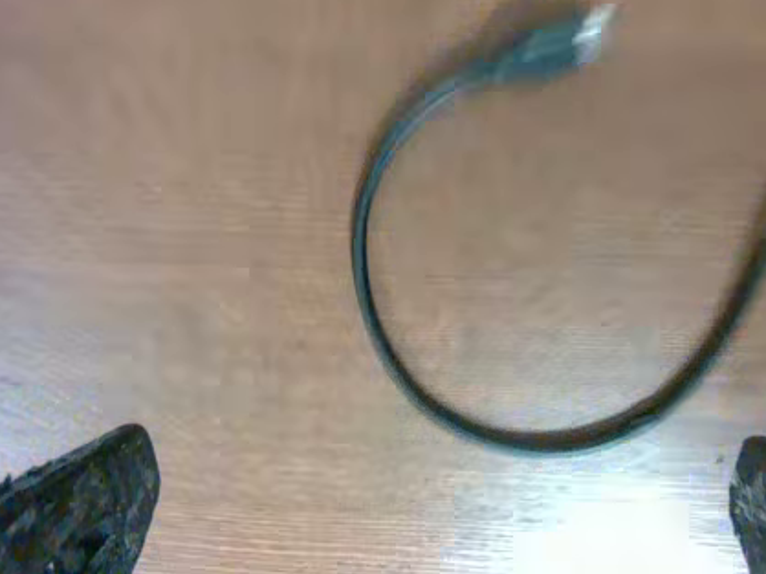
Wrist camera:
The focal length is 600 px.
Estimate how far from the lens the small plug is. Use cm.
About 22.7 centimeters
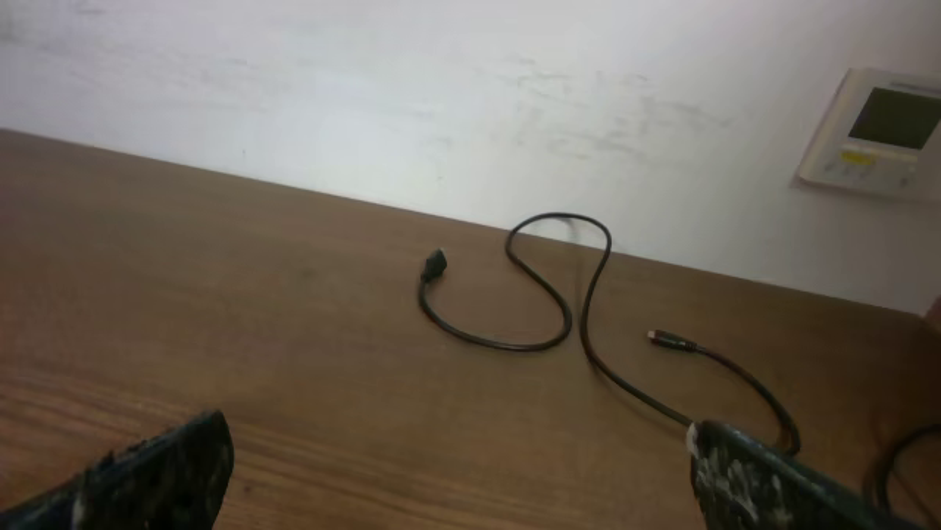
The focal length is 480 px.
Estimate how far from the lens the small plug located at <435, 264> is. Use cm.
About 49.8 centimeters
